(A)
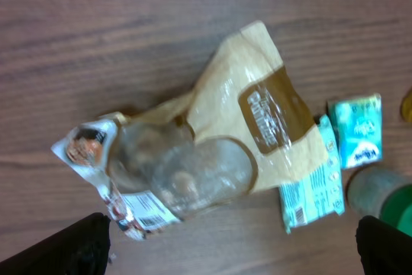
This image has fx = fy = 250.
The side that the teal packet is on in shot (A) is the right.
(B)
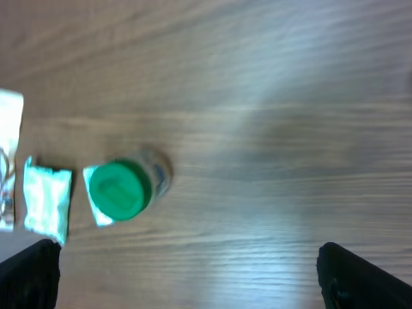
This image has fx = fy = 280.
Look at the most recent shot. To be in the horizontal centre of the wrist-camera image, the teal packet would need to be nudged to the right.
